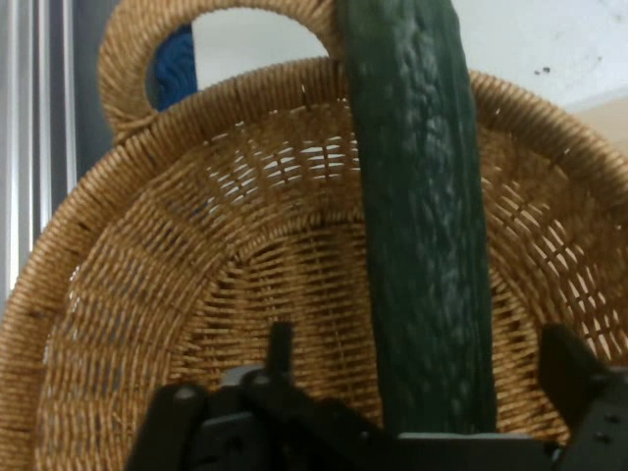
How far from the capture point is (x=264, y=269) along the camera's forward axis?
0.296 meters

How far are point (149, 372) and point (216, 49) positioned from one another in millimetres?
197

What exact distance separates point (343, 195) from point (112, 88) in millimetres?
114

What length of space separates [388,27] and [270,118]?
84 millimetres

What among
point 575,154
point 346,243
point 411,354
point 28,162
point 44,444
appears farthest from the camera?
point 28,162

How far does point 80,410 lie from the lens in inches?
10.44

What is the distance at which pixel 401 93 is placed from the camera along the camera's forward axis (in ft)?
0.597

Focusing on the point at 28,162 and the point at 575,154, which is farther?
the point at 28,162

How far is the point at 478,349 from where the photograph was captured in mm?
176

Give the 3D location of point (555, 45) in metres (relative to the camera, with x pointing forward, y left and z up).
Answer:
(0.313, -0.126, 0.099)

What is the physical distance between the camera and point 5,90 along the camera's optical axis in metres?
0.456

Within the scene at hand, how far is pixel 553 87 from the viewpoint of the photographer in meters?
0.307

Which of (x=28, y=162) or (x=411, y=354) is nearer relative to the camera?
(x=411, y=354)

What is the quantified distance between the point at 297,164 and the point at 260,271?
57 mm

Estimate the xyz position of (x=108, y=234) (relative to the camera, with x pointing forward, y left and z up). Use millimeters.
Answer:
(265, 91, 0)

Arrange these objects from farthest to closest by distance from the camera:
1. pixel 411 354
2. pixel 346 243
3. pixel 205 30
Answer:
pixel 205 30 > pixel 346 243 > pixel 411 354

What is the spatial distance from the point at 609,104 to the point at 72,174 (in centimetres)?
37.9

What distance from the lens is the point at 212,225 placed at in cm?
29.3

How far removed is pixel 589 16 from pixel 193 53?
0.225 metres

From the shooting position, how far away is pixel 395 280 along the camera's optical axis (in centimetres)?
17.9

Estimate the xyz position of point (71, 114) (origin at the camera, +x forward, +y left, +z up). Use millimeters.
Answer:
(487, 198, 98)

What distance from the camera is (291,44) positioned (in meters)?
0.353

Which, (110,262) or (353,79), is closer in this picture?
(353,79)
